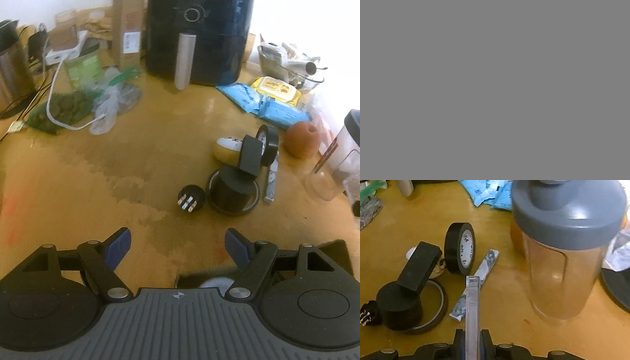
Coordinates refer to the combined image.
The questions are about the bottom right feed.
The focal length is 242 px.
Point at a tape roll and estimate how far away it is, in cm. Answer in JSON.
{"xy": [460, 248], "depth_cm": 31.5}
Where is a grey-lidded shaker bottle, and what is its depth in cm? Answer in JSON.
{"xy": [565, 234], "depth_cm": 14.5}
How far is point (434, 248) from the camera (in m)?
0.31
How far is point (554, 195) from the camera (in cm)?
13.4
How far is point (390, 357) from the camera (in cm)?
8.3
